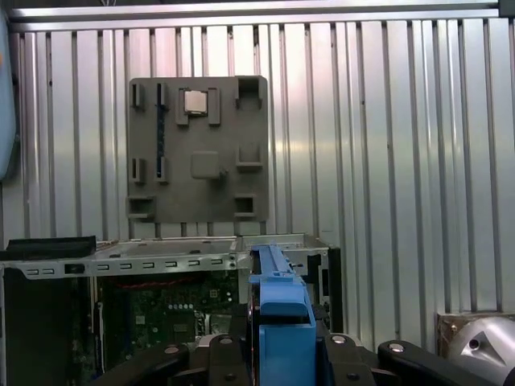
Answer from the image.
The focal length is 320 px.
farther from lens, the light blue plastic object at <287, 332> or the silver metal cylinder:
The silver metal cylinder.
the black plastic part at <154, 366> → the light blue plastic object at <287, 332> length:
4.9 cm.
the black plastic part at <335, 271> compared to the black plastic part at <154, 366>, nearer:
The black plastic part at <154, 366>.
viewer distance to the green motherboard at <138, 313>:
46.0 cm.
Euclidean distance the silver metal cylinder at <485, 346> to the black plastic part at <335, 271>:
29.9 cm.
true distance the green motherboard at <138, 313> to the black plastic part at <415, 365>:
43.6 cm.
